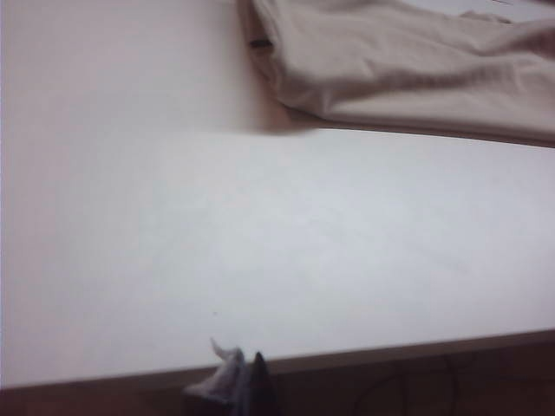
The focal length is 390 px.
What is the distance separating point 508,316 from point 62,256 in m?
0.25

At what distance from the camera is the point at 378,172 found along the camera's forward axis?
0.973 ft

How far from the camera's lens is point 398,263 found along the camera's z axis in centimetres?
24.5

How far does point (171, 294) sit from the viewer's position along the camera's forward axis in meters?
0.20

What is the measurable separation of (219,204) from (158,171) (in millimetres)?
44

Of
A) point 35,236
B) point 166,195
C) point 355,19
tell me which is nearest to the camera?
point 35,236

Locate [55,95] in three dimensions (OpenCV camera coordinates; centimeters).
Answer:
(-15.2, -7.5, 26.1)

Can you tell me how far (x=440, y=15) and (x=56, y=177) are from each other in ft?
1.62

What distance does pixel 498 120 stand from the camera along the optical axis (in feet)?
1.26

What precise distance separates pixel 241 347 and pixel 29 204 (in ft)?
0.44

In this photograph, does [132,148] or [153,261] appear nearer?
[153,261]

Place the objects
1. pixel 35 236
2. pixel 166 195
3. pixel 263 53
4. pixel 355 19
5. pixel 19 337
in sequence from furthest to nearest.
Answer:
pixel 355 19, pixel 263 53, pixel 166 195, pixel 35 236, pixel 19 337

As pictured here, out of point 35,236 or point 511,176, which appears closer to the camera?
point 35,236

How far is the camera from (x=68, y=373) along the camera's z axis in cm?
16.5

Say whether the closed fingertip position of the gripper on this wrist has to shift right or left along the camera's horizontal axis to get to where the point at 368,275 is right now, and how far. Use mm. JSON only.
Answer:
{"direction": "right", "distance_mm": 59}

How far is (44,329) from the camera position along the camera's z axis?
0.17 meters

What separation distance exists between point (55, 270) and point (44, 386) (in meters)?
0.05

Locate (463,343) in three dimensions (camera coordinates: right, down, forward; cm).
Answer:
(9.8, 7.4, 21.7)

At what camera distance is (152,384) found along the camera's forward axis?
0.575 ft

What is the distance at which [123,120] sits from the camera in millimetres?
263

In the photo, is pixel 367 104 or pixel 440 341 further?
pixel 367 104

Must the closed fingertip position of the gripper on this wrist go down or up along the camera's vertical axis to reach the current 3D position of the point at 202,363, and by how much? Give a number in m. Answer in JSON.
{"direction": "down", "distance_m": 0.033}

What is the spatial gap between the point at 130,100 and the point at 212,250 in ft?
0.44

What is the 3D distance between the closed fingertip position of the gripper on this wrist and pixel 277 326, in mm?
109

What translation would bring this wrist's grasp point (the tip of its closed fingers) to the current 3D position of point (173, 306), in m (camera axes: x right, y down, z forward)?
(-0.046, 0.010, 0.099)

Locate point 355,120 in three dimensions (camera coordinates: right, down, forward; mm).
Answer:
(59, -74, 329)

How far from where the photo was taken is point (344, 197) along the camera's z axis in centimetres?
27.2
